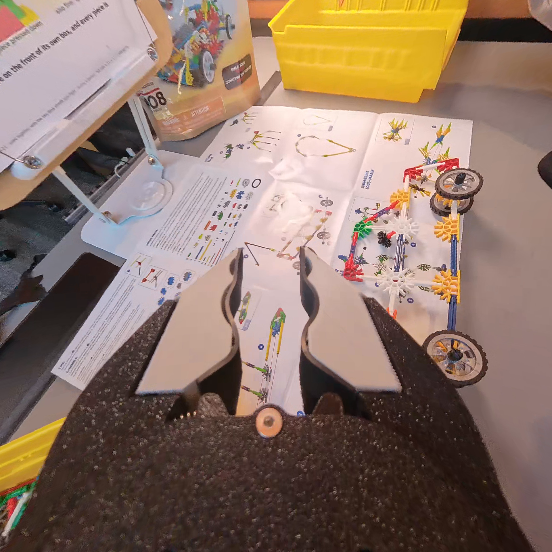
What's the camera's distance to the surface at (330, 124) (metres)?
0.418 m.
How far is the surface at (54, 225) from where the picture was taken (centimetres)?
145.5 cm.
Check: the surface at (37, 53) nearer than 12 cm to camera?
No.
